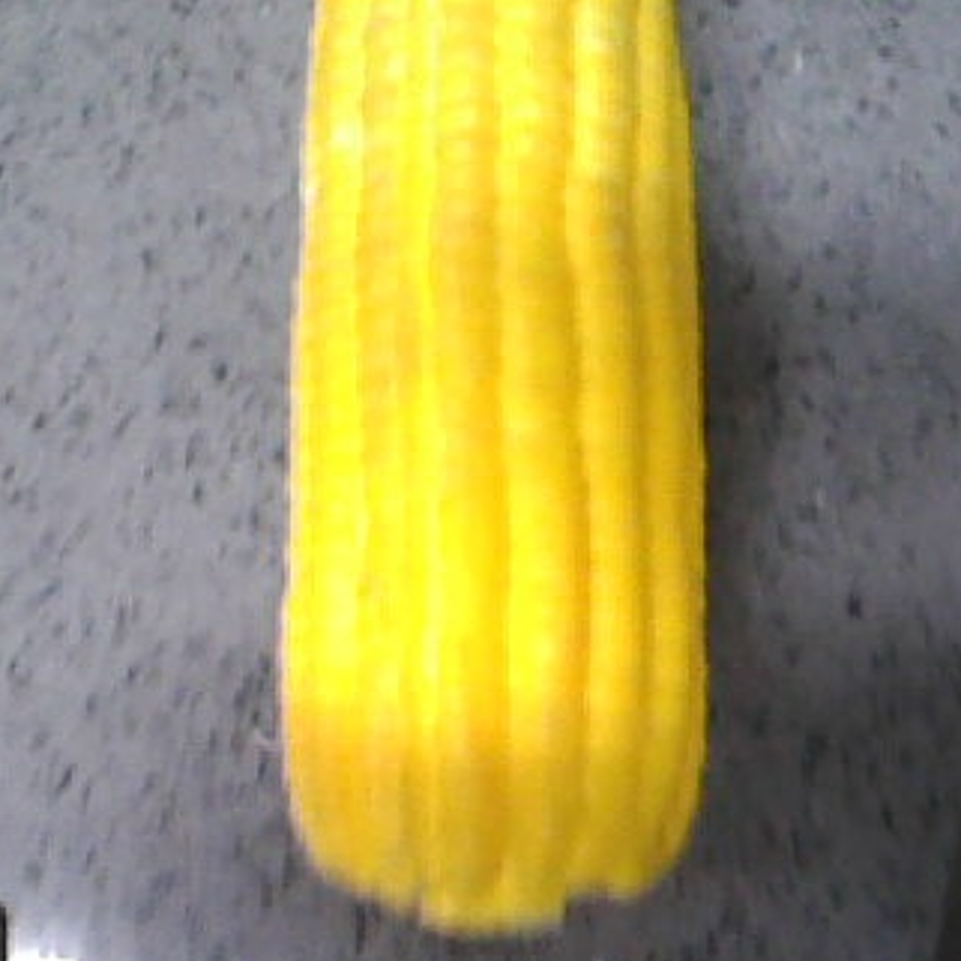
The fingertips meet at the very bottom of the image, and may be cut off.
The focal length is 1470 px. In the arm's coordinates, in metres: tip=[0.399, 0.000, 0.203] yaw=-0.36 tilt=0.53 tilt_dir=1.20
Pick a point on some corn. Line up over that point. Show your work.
Corn: at (495, 558)
Going straight down, the gripper lands at: (471, 901)
Offset right in the picture ≈ 0.003 m
Offset up in the picture ≈ 0.037 m
Picture right, in the arm's axes = (cos(yaw), sin(yaw)) = (cos(-0.36), sin(-0.36)) = (0.936, -0.352)
Picture up, in the arm's axes = (-sin(yaw), cos(yaw)) = (0.352, 0.936)
Move = offset right × picture right + offset up × picture up = 0.003 × (0.936, -0.352) + 0.037 × (0.352, 0.936) = (0.016, 0.034) m
New position = tip + move = (0.399, 0.000) + (0.016, 0.034) = (0.415, 0.034) m
Distance to move = √(0.016² + 0.034²) = 0.038 m
Lined up already (within 0.02 m)? 0.038 ≥ 0.02, so no
